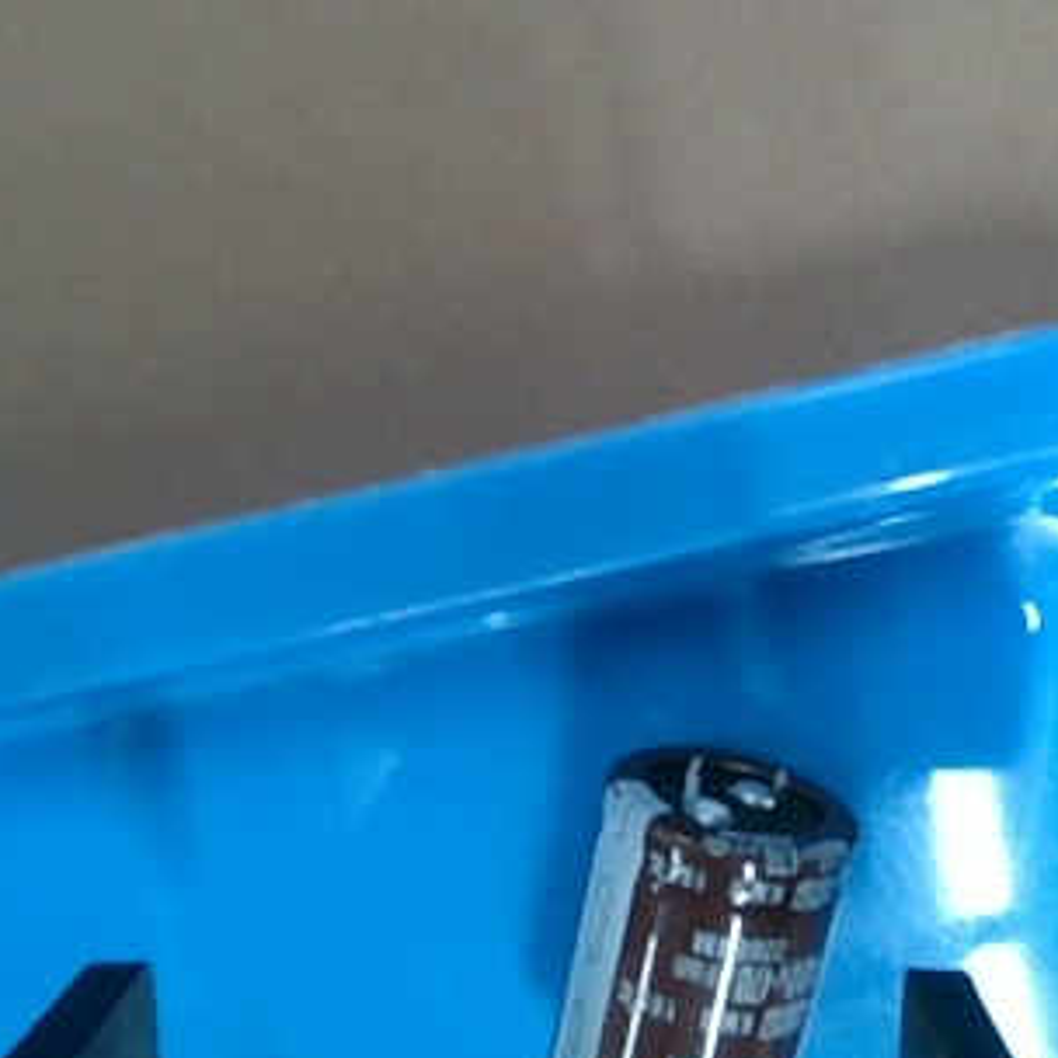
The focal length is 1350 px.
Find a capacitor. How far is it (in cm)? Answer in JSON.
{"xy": [722, 854], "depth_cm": 14.7}
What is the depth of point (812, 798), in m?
0.163
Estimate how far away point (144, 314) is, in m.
0.172
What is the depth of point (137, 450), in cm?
17.6
